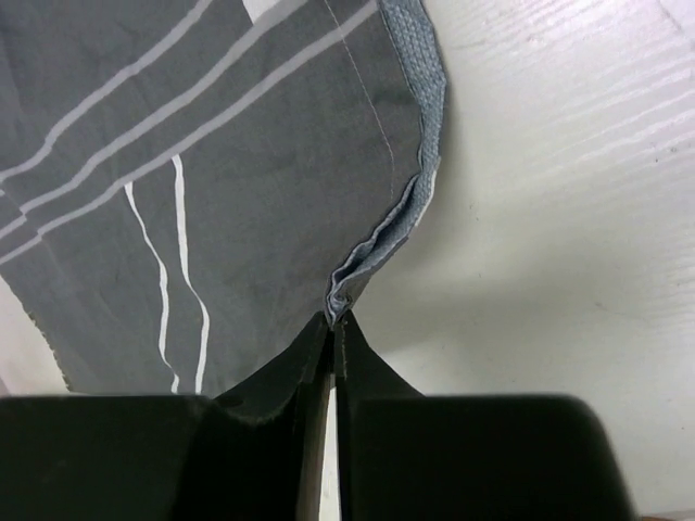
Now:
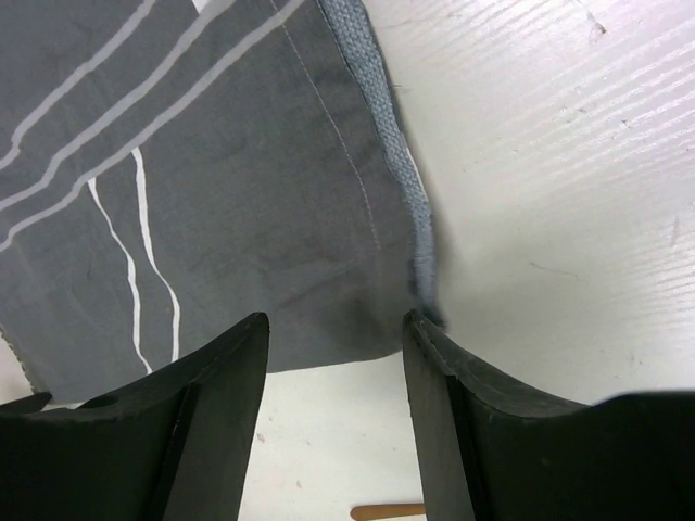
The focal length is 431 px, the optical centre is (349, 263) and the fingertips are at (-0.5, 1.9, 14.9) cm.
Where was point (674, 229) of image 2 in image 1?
out of view
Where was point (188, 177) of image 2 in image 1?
[230, 188]
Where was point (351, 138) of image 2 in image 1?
[403, 162]
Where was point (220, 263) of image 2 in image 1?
[259, 278]
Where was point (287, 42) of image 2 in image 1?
[346, 58]
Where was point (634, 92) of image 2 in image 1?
out of view
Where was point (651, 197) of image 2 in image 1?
out of view
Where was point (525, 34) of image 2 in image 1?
[615, 62]
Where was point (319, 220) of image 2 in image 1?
[360, 244]
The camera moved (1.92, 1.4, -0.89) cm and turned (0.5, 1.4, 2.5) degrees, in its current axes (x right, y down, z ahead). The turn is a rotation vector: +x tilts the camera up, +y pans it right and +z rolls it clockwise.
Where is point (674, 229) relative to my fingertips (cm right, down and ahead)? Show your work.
Match in image 1: out of view, so can't triangulate
Depth ≈ 15.8 cm
Right of the camera ≈ 12.1 cm
Down from the camera ≈ -1.3 cm
Offset = (right, down, depth) - fingertips = (12.1, -1.3, 15.8) - (-0.5, 1.9, 14.9) = (12.6, -3.2, 0.9) cm
Is that point where the fingertips would close? no
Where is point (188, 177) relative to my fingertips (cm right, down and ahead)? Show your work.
Match in image 1: (230, 188)
Lens distortion: small
Corrected for the turn = (230, 188) rotated by (-0.5, -1.4, -2.5) degrees = (216, 197)
Parallax in x = 216 - 188 = 28 px
Pixels from centre = 216 - 349 = -133 px
Depth = (focal length · move right - pixels from centre · move ahead) / parallax = (431 · 1.92 - (-133) · (-0.89)) / 28 = (827.52 - 118.37) / 28 = 709.15 / 28 = 25.3 cm
Right of the camera = (x - centre x) · depth / focal length = (188 - 349) · 25.3 / 431 = -9.5 cm
Down from the camera = (y - centre y) · depth / focal length = (177 - 263) · 25.3 / 431 = -5.0 cm
Offset = (right, down, depth) - fingertips = (-9.5, -5.0, 25.3) - (-0.5, 1.9, 14.9) = (-9.0, -6.9, 10.4) cm
Is that point where the fingertips would close? no
